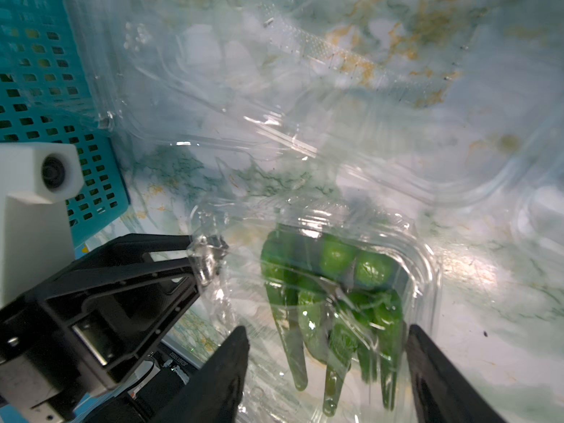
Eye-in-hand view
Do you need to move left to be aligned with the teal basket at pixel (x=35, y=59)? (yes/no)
Yes

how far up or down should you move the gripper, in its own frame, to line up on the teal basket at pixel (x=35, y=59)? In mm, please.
Up 96 millimeters.

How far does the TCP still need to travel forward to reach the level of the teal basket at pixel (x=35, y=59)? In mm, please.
173 millimeters.

